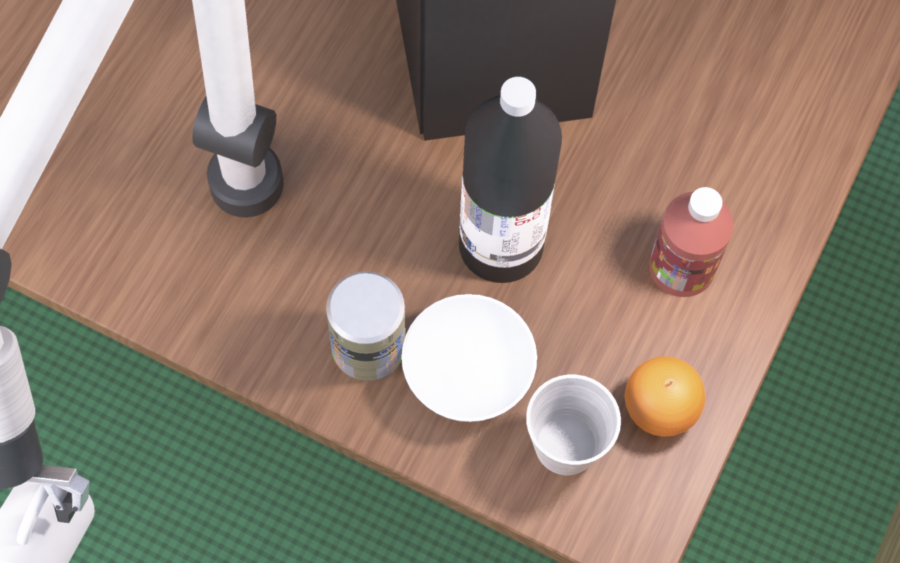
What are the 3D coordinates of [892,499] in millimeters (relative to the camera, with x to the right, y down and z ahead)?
(610, 300, 2213)

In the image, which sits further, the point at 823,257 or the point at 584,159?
the point at 823,257

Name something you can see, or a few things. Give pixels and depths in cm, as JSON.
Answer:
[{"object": "cup", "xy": [572, 423], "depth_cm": 158.4}]

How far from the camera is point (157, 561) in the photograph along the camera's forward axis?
2.160 metres

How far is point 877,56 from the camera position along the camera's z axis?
1.762m

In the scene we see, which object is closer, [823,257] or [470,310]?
[470,310]

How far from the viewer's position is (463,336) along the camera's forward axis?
1616 mm

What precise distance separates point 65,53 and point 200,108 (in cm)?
37.0

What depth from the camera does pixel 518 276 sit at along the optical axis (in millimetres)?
1639

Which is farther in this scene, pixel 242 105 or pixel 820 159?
pixel 820 159

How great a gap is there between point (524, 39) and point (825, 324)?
0.940m

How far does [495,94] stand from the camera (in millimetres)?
1645

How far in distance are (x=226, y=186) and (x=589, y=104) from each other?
39.0 cm

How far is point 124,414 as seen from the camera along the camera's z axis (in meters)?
2.241

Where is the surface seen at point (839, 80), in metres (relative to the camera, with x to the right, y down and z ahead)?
(0.424, -0.219, 1.750)

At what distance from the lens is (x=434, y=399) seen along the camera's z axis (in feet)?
5.181

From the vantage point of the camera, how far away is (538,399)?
1.524 meters

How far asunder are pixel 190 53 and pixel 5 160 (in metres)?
0.591
